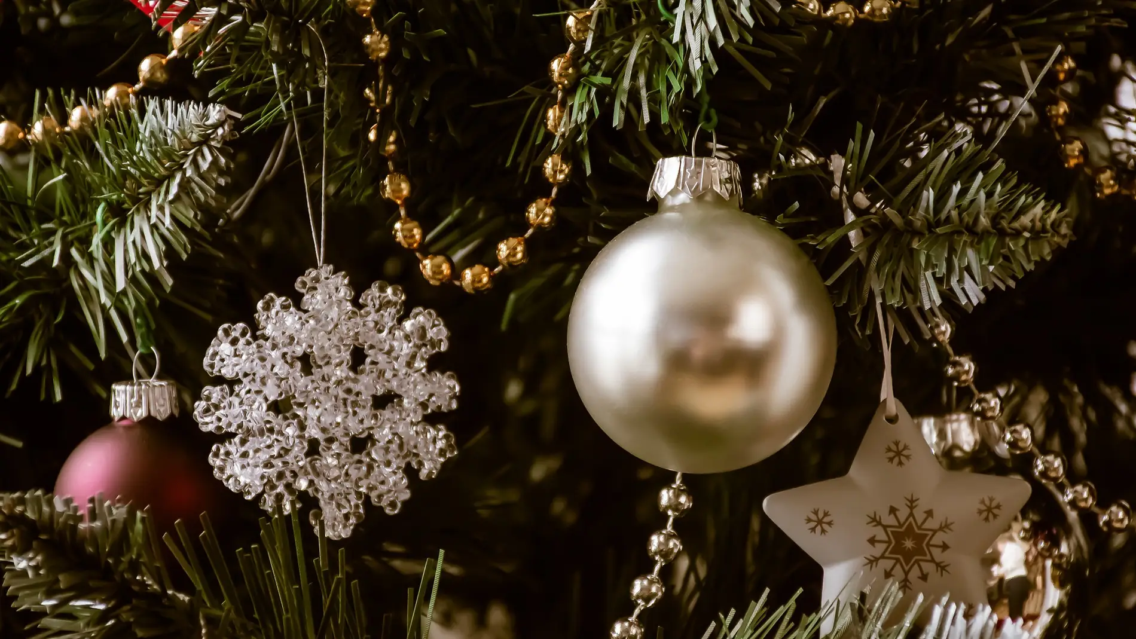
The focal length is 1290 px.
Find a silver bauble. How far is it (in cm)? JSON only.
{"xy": [702, 328], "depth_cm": 27.2}
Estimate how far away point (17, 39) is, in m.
0.372
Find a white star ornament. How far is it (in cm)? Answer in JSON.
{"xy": [898, 517], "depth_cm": 31.8}
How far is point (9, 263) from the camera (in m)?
0.324
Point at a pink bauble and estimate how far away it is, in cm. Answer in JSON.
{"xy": [141, 471], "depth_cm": 31.5}
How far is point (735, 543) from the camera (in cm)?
37.2
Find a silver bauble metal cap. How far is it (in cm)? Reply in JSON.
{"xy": [695, 177], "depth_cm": 29.2}
